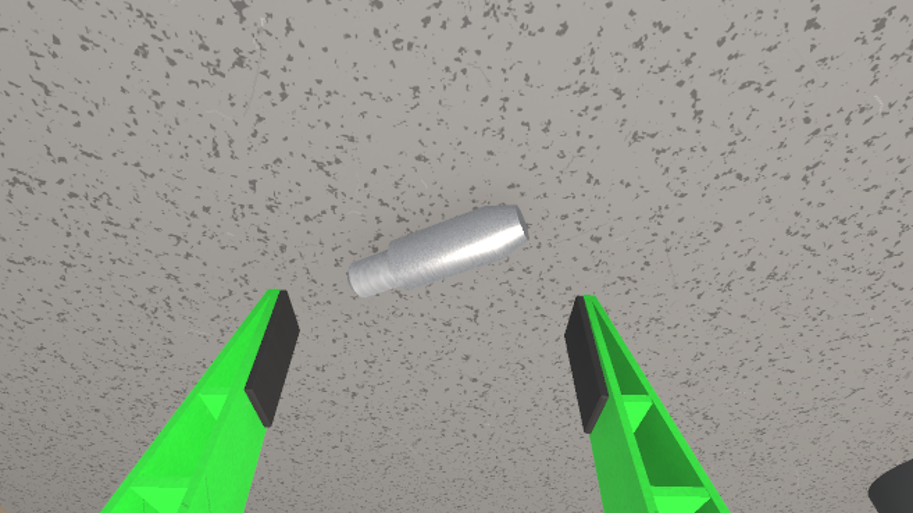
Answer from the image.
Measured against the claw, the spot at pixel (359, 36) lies left.
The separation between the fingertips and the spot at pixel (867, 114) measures 4in.
